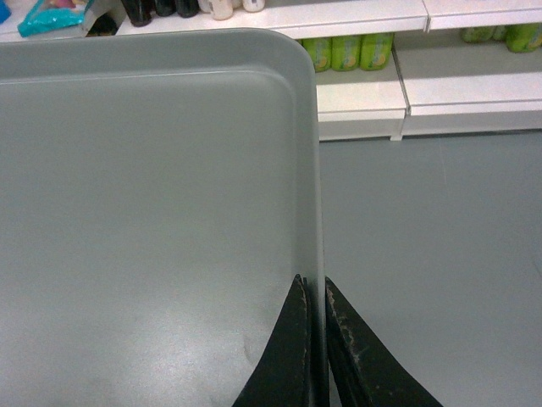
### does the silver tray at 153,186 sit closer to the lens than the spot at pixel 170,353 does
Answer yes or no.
no

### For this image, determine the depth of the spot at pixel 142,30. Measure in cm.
The depth is 101.4 cm.

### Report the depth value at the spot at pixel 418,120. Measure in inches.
Estimated at 45.9 in.

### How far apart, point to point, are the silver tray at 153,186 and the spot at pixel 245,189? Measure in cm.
My estimate is 3.5 cm.

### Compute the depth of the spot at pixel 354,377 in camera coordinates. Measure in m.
That's 0.065 m.

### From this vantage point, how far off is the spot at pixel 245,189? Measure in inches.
The camera is 5.0 in from the spot at pixel 245,189.

